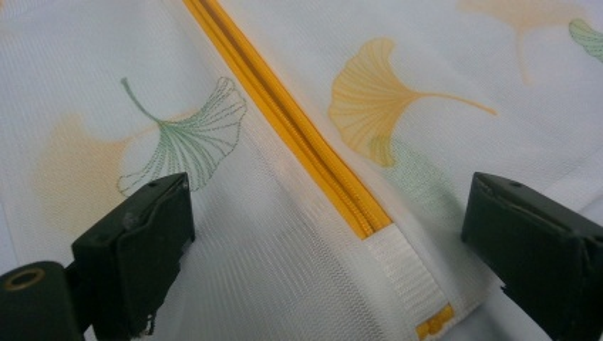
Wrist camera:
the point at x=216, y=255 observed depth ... 0.086 meters
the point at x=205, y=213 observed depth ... 0.091 meters
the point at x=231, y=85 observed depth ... 0.122 meters
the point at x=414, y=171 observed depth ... 0.107 meters
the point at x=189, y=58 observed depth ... 0.129 meters
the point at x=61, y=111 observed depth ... 0.119 meters
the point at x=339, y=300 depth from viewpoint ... 0.078 meters
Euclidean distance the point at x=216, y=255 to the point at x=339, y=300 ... 0.035 meters
